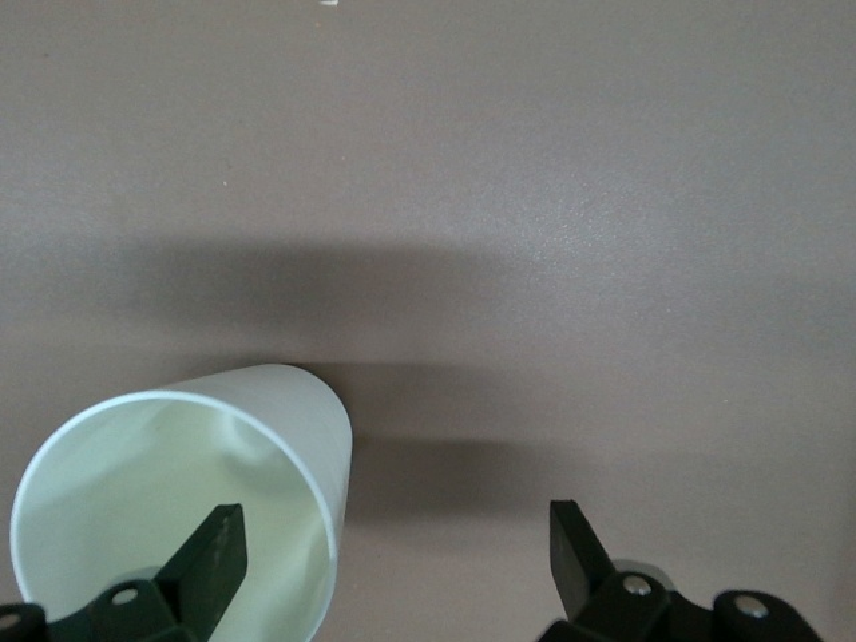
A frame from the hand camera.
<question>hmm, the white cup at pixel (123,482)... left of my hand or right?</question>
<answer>left</answer>
